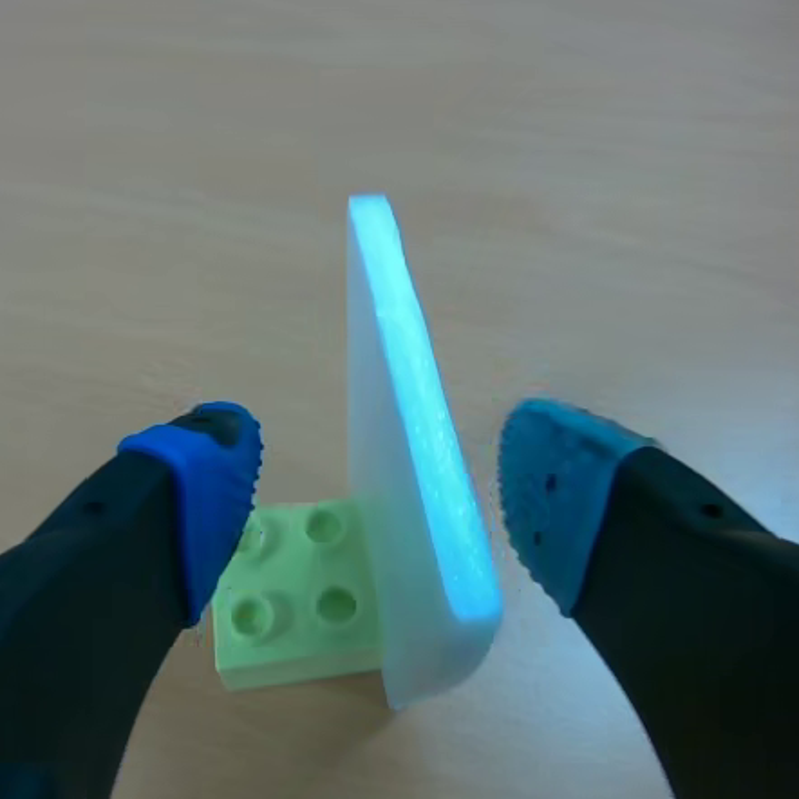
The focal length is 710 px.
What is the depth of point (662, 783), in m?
0.158
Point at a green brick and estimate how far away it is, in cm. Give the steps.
Pixel: (291, 610)
Opposite edges: (284, 504), (300, 681)
Size in the image = sqrt((300 - 284)^2 + (681 - 504)^2) = 178 px
Physical size: about 4.0 cm
Distance = focal length * physical size / size in the image = 710 * 4.0 / 178 = 16.0 cm
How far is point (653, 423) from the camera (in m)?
0.198
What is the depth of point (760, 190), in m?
0.250
